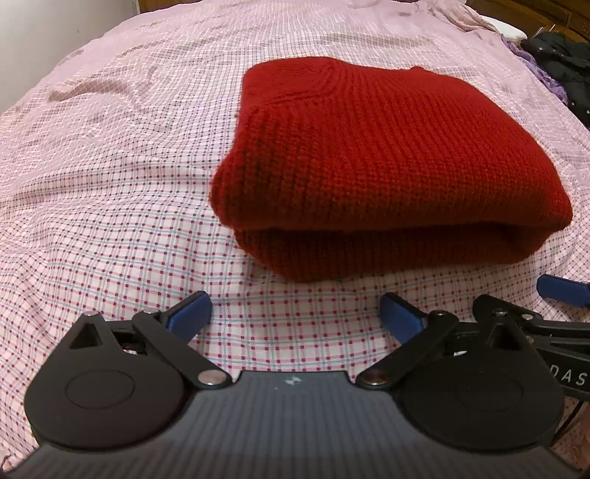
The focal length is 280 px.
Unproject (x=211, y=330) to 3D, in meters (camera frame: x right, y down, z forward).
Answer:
(-0.044, 0.052, 0.131)

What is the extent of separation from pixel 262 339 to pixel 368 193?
86 millimetres

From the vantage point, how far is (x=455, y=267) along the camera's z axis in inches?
5.78

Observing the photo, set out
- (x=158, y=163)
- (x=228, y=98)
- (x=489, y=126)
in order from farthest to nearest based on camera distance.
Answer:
(x=228, y=98)
(x=158, y=163)
(x=489, y=126)

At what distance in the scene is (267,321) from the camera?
13.4 centimetres

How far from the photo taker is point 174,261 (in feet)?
0.502

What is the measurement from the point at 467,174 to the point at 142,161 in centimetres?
23.5

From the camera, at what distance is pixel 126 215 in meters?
0.173

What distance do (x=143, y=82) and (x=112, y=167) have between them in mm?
206

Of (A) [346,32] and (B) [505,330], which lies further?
(A) [346,32]

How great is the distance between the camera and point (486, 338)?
7.3 centimetres

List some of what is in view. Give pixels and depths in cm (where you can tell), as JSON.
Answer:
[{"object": "purple cloth", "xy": [542, 74]}, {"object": "pink checked bed sheet", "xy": [110, 221], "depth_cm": 17.0}, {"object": "dark jacket", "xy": [564, 69]}, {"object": "folded red knit sweater", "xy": [368, 166], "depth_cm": 10.4}]

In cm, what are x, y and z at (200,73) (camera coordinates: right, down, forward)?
(-13.4, -22.2, 32.9)

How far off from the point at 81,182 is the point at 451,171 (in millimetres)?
285

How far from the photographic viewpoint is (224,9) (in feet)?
2.309

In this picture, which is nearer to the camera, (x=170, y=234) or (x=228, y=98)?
(x=170, y=234)

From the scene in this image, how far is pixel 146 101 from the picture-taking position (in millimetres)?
290

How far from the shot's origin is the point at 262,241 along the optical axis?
0.128 m
